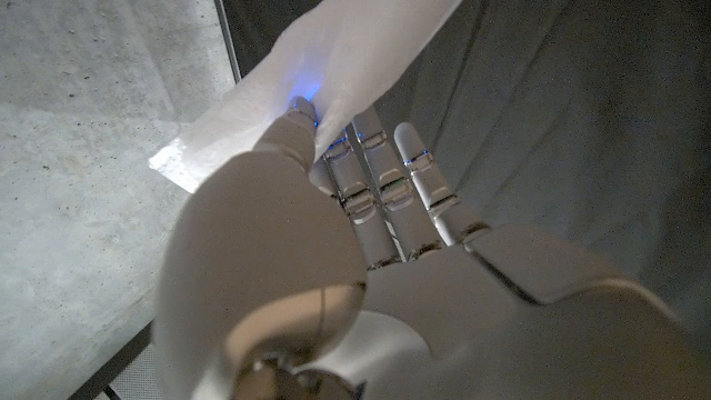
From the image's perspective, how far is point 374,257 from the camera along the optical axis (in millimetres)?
110

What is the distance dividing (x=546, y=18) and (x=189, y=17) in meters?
0.93

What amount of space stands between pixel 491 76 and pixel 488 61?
2.5 centimetres

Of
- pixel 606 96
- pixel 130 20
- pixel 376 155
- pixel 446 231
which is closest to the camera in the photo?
pixel 446 231

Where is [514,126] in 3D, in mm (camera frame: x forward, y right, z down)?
(481, 320, -144)

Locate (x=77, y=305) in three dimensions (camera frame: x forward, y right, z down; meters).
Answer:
(0.822, -0.907, 0.300)

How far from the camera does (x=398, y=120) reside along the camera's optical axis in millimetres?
617

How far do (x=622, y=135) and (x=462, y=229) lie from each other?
50.8cm

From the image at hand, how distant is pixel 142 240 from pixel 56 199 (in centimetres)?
30.1

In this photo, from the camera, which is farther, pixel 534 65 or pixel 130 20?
pixel 130 20

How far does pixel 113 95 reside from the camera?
687 mm

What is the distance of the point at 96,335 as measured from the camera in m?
0.93

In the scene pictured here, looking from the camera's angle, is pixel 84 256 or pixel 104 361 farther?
pixel 104 361

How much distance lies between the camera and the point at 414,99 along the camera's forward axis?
56.4 centimetres

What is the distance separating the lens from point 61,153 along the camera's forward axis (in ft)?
2.10

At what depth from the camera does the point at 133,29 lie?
0.67 meters

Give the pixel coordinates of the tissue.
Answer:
(332, 67)

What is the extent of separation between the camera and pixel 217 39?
858mm
